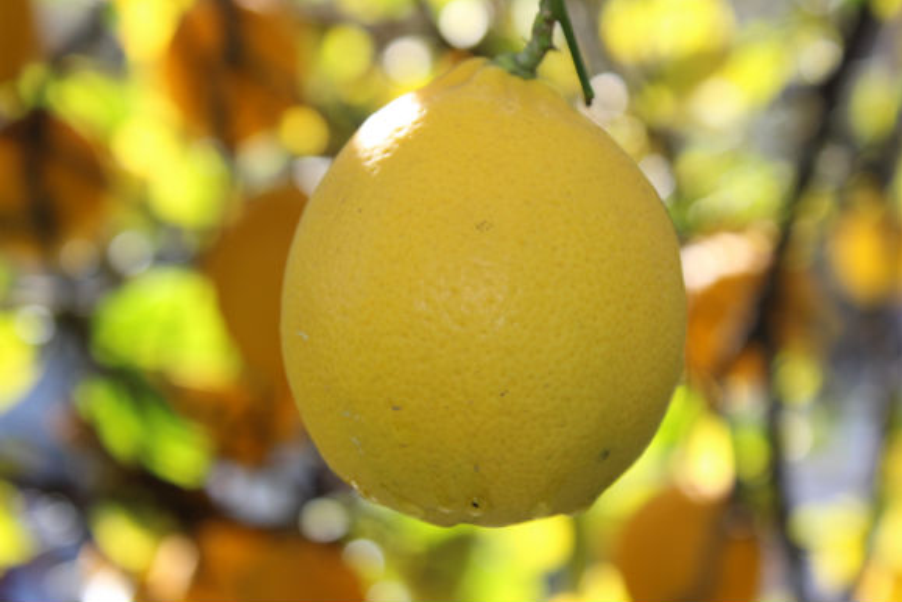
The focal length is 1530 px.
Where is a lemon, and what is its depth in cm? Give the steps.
Location: (483, 306)
Opposite edges: (480, 524), (486, 63)
Span in the image = √((486 − 480)² + (524 − 63)²) = 461 px
Actual span ≈ 8.4 cm
Distance = focal length × actual span ÷ span in the image = 1530 × 8.4 ÷ 461 = 27.9 cm
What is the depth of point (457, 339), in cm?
27.4
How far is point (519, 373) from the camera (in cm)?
27.4
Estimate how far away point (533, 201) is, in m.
0.278
